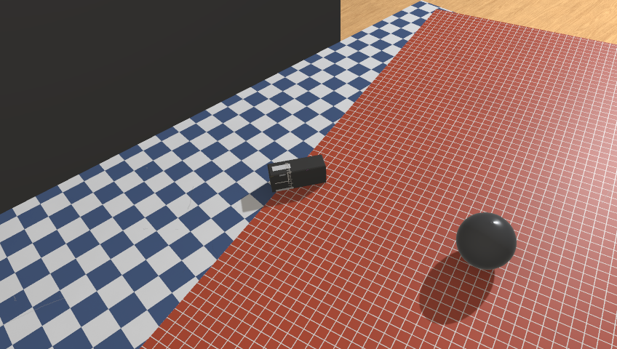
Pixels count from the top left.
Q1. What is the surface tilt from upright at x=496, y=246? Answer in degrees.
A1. 41 degrees

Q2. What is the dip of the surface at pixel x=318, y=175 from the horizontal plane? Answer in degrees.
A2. 90 degrees

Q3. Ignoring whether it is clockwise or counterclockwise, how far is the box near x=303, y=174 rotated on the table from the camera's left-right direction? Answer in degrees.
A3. 12 degrees

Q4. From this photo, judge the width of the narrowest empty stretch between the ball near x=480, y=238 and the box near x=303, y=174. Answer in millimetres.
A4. 126 mm

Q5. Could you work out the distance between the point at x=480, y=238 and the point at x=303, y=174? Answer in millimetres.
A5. 161 mm

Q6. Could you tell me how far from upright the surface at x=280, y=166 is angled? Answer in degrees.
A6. 90 degrees

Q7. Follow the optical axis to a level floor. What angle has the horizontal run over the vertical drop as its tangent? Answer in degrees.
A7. 46 degrees

